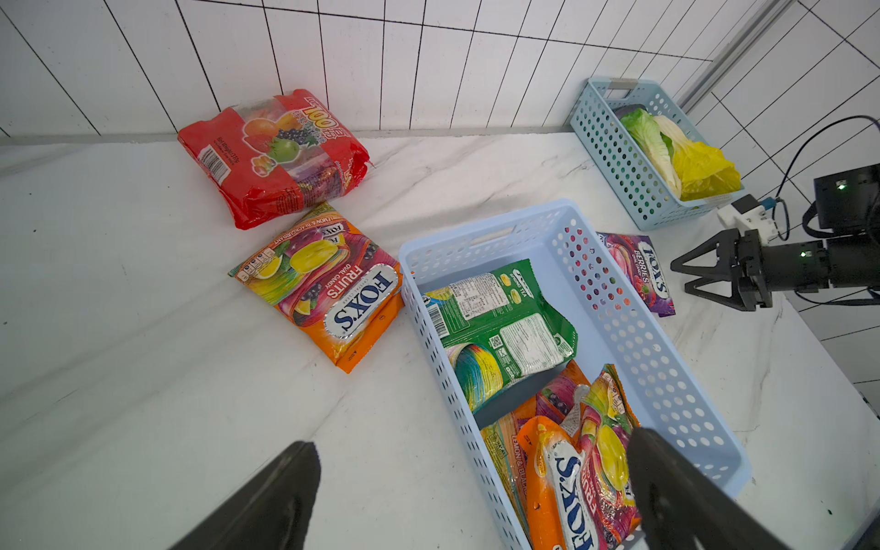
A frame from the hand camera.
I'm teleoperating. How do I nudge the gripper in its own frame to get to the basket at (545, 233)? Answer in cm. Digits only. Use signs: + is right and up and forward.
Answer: 13.6, -6.4, 36.5
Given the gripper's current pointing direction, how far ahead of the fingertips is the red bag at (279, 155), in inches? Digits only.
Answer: 12.1
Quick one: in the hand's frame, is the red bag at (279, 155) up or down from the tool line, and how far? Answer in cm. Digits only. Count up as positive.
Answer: 4.4
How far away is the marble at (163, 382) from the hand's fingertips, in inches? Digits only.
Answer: 12.5
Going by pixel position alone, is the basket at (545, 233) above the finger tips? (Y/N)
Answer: Y
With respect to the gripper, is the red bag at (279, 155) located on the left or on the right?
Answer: left
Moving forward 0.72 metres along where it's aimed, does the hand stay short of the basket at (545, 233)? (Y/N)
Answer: N
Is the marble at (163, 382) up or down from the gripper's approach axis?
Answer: down
